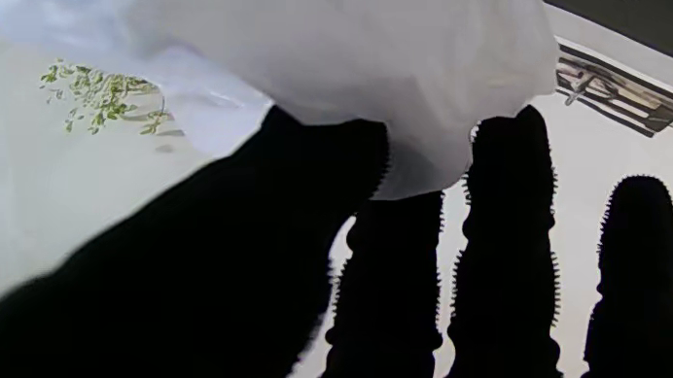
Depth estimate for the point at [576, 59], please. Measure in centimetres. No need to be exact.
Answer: 45 cm.
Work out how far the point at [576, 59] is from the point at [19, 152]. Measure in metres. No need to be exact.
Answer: 0.53 m.
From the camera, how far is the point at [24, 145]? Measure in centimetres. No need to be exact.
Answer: 57 cm.
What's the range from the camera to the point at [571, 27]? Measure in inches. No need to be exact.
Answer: 18 in.
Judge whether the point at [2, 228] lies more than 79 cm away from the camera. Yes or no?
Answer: No.
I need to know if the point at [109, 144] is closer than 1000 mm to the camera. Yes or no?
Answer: Yes.
